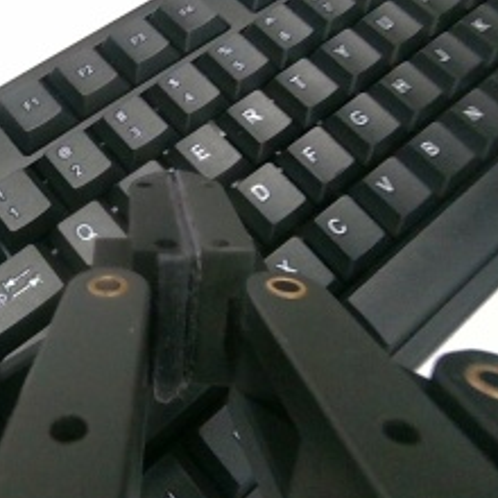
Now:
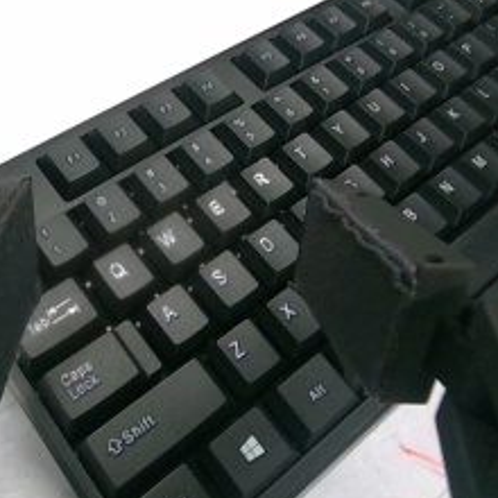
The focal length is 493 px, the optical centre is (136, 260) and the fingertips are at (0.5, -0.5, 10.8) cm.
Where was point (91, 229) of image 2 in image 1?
[55, 186]
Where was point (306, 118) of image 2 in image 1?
[305, 41]
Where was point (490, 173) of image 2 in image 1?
out of view
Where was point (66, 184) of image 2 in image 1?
[24, 135]
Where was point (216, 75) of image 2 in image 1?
out of view
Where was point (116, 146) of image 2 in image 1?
[81, 86]
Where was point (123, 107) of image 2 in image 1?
[88, 42]
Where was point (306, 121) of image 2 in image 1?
[305, 44]
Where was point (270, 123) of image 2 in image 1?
[262, 49]
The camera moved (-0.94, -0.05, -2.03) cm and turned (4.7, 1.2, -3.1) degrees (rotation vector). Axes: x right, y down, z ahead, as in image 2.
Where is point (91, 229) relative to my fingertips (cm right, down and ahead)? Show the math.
Match in image 1: (55, 186)
Lens distortion: small
Without the rotation = (55, 186) rotated by (-4.7, -1.2, 3.1) degrees = (48, 222)
Disparity in x = 48 − 91 = -43 px
Pixels from centre = 48 − 136 = -88 px
Depth = (focal length × move right − pixels from centre × move ahead) / disparity = (493 × (-0.94) − (-88) × (-2.03)) / (-43) = (-463.42 − 178.64) / (-43) = -642.06 / (-43) = 14.9 cm
Right of the camera = (x − centre x) × depth / focal length = (91 − 136) × 14.9 / 493 = -1.4 cm
Down from the camera = (y − centre y) × depth / focal length = (229 − 260) × 14.9 / 493 = -0.9 cm
Offset = (right, down, depth) − fingertips = (-1.4, -0.9, 14.9) − (0.5, -0.5, 10.8) = (-1.9, -0.4, 4.1) cm
If I closed now, would that point be between the fingertips? no
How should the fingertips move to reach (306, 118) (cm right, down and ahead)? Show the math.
Match in image 1: (305, 41)
Lens distortion: small
Without the rotation = (305, 41) rotated by (-4.7, -1.2, 3.1) degrees = (299, 98)
Disparity in y = 98 − 118 = -20 px
Pixels from centre = 98 − 260 = -162 px
Depth = (focal length × move down − pixels from centre × move ahead) / disparity = (493 × (-0.05) − (-162) × (-2.03)) / (-20) = (-24.65 − 328.86) / (-20) = -353.51 / (-20) = 17.7 cm
Right of the camera = (x − centre x) × depth / focal length = (306 − 136) × 17.7 / 493 = 6.1 cm
Down from the camera = (y − centre y) × depth / focal length = (118 − 260) × 17.7 / 493 = -5.1 cm
Offset = (right, down, depth) − fingertips = (6.1, -5.1, 17.7) − (0.5, -0.5, 10.8) = (5.6, -4.6, 6.9) cm
If I closed now, would that point be between the fingertips? no
